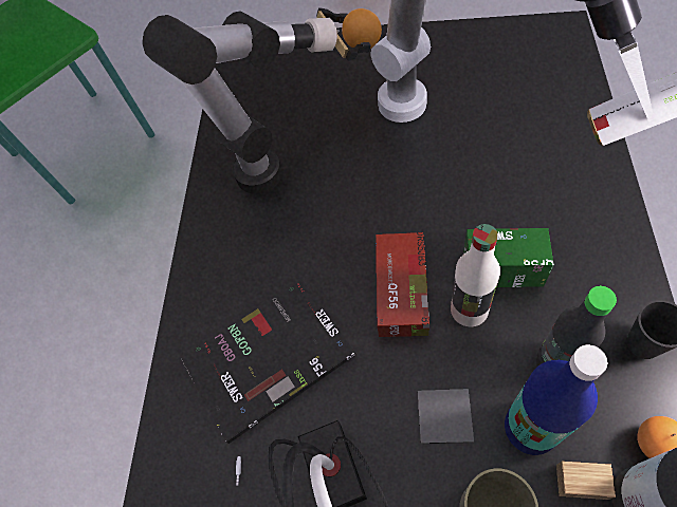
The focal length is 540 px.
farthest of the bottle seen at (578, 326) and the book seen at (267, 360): The book
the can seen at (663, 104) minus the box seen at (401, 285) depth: -0.187 meters
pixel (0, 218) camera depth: 2.014 meters
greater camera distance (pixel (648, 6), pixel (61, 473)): Pixel (648, 6)
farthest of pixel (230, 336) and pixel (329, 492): Pixel (230, 336)
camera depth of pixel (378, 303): 0.831 meters
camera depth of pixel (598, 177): 0.949 meters
